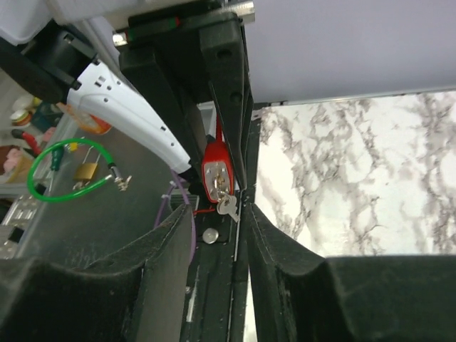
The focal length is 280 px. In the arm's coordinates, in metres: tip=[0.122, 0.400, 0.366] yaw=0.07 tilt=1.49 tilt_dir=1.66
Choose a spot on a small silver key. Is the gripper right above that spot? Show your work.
Small silver key: at (226, 206)
Where the gripper would land: (274, 313)
Gap right in the picture ~ -0.006 m
Gap up in the picture ~ 0.026 m
Picture right, in the arm's axes = (cos(yaw), sin(yaw)) = (cos(0.07), sin(0.07)) = (0.998, 0.070)
Picture up, in the arm's axes = (-sin(yaw), cos(yaw)) = (-0.070, 0.998)
Move = gap right * picture right + gap up * picture up = -0.006 * (0.998, 0.070) + 0.026 * (-0.070, 0.998) = (-0.008, 0.026) m
Goal = tip + move = (0.122, 0.400) + (-0.008, 0.026) = (0.114, 0.426) m
Distance to move = sqrt((-0.008)**2 + 0.026**2) = 0.027 m
Lined up (within 0.02 m)? 0.027 >= 0.02, so no
